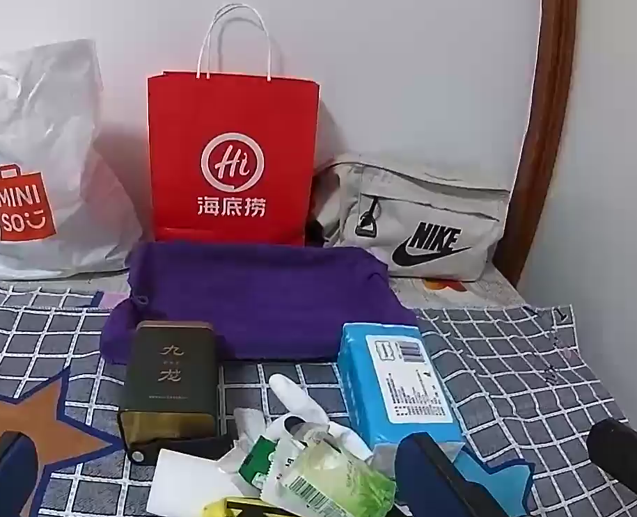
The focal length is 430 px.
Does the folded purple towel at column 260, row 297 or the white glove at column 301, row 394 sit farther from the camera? The folded purple towel
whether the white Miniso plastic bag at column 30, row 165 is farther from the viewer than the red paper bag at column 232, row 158 No
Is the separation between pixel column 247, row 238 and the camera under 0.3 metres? No
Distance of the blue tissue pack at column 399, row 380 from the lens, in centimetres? 38.3 centimetres
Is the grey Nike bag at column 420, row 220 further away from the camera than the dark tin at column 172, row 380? Yes
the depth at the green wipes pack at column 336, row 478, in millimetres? 258 millimetres
